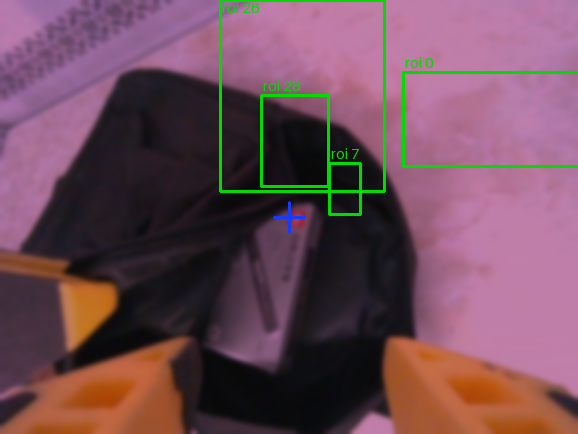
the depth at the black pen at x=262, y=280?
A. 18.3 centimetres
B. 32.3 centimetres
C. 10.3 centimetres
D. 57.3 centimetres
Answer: B
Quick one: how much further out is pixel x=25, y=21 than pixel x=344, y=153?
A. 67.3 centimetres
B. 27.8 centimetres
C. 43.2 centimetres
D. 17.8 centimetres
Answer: B
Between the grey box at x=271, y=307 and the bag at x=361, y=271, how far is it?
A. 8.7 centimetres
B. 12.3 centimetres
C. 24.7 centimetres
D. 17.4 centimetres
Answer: A
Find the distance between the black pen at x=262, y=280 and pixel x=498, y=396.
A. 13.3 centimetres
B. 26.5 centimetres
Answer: B
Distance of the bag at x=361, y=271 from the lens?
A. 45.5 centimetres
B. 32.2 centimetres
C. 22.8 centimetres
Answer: B
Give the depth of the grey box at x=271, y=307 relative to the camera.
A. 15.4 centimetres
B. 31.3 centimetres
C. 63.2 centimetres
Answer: B
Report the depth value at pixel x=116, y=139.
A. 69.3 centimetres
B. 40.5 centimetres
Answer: B
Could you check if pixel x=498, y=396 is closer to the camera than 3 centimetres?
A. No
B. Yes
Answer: A
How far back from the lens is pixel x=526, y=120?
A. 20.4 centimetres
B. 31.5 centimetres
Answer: B
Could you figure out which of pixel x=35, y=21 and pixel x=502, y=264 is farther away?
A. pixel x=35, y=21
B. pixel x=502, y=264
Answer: A
